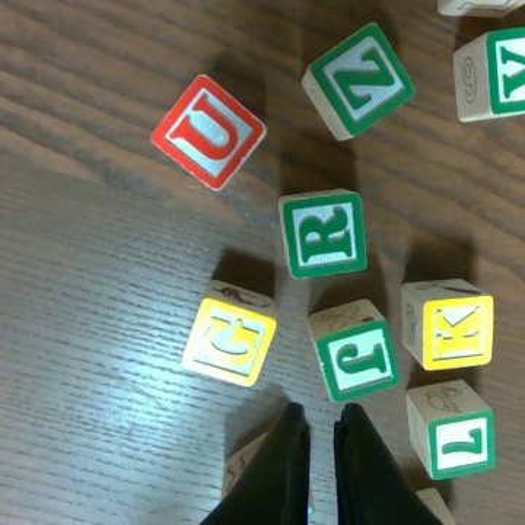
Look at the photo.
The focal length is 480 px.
**Question:** Let's figure out how wide the yellow block located at column 232, row 333 is. (in mm) Format: JSON
**Answer:** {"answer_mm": 29}

**Question:** Any idea how far the cube located at column 508, row 64 is from the yellow block located at column 232, row 333? (in mm) Format: JSON
**Answer:** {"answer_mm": 145}

